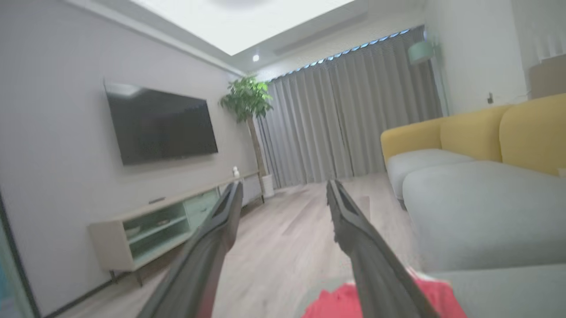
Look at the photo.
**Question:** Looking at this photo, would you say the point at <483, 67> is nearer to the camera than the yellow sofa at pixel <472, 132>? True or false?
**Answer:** false

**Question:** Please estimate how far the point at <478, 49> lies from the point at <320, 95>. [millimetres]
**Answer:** 2275

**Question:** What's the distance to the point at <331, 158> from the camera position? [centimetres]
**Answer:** 394.6

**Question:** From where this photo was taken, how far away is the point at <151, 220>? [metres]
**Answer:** 1.789

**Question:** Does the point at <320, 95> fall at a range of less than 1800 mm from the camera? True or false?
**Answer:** false

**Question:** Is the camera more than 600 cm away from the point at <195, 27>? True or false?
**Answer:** false

